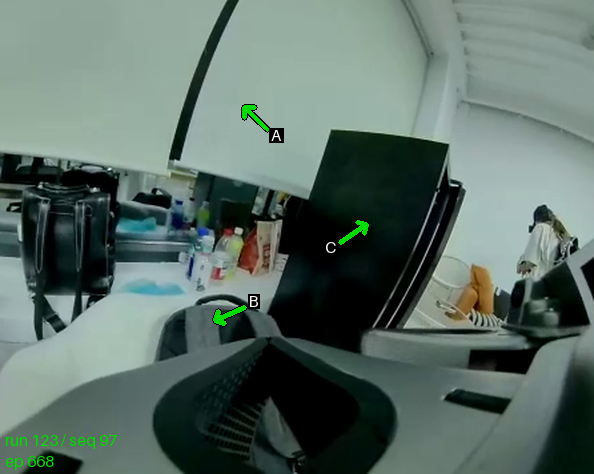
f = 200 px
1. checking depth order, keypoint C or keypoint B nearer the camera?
keypoint B
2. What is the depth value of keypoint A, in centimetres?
60.4
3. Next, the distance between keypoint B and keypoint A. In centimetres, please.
66.5
